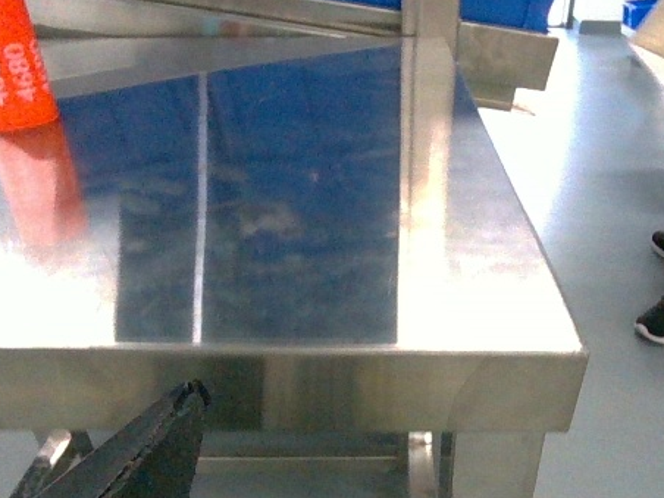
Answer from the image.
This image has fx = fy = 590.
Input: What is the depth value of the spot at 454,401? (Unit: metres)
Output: It's about 0.205 metres away.
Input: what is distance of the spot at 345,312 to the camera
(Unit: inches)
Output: 8.5 inches or so.
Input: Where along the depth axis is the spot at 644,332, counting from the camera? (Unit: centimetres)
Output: About 142.5 centimetres from the camera.
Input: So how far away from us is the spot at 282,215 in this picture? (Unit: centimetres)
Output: It's roughly 29.0 centimetres from the lens.
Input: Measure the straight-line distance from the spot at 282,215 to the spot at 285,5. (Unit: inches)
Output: About 20.4 inches, straight-line.
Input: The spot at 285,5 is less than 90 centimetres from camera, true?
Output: yes
